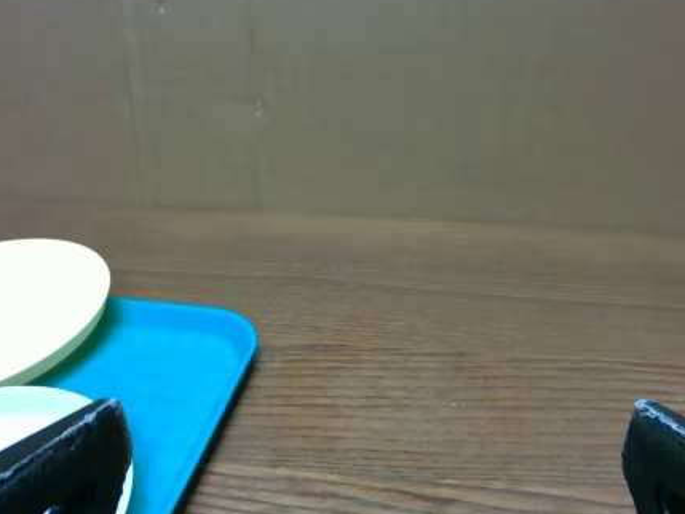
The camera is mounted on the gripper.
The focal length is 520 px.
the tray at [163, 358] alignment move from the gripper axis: Left 15.5 cm; down 16.5 cm.
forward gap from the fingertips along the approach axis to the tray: 23.3 cm.
